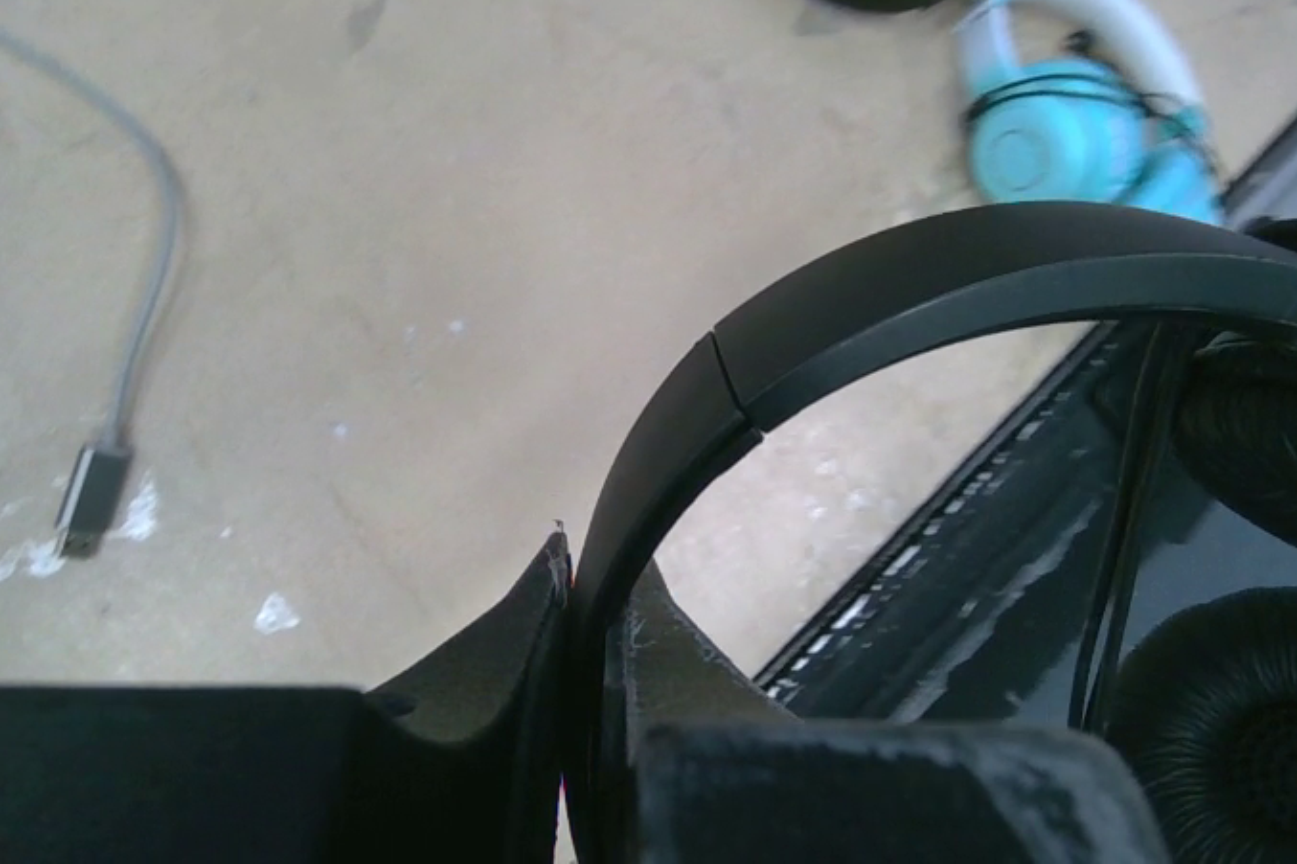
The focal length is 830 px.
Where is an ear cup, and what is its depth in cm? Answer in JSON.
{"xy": [1056, 125], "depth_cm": 42.0}
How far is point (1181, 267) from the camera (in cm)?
8.6
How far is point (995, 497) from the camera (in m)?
0.47
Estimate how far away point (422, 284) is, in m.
0.39
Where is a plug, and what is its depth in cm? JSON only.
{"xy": [91, 500], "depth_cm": 33.2}
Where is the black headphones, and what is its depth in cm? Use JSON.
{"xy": [978, 271], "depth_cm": 8.5}
